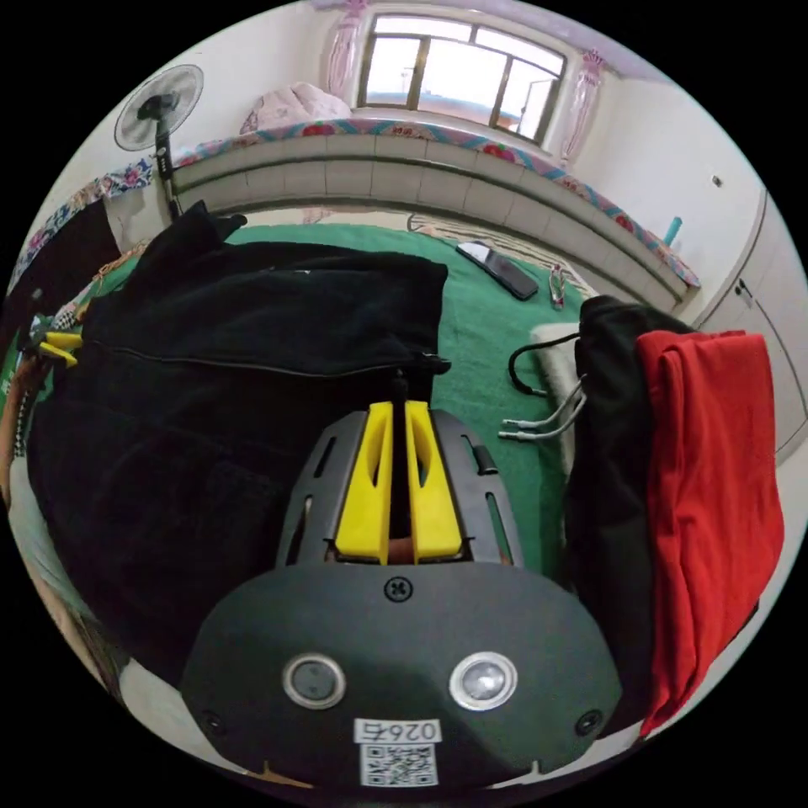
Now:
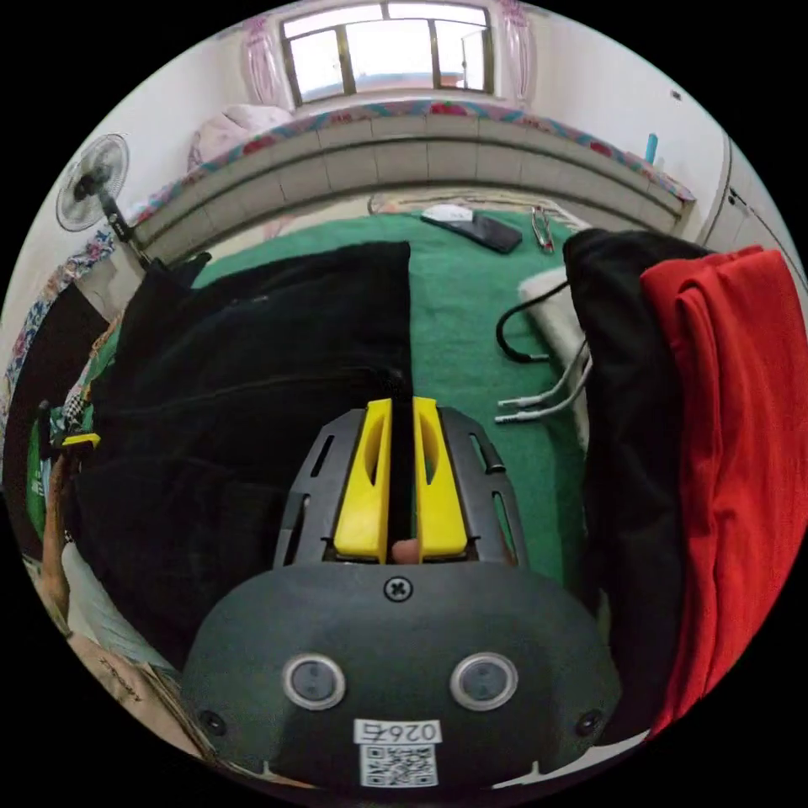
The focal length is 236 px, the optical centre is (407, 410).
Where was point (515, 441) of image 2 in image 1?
[512, 456]
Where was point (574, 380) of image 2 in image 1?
[565, 415]
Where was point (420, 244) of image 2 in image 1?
[452, 271]
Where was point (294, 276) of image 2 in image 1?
[337, 263]
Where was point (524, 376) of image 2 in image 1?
[525, 404]
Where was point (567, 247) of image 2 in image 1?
[585, 306]
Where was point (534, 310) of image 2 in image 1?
[542, 352]
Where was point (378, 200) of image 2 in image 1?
[417, 220]
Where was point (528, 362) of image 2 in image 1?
[529, 394]
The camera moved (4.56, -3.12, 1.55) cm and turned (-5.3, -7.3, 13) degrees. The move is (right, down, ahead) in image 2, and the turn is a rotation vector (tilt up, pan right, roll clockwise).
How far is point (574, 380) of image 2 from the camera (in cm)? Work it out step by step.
Same point in image 1: (565, 415)
Lens distortion: too large to triangulate
Depth: about 20.0 cm
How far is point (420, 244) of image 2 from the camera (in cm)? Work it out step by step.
Same point in image 1: (452, 271)
Lens distortion: too large to triangulate
Depth: about 34.3 cm
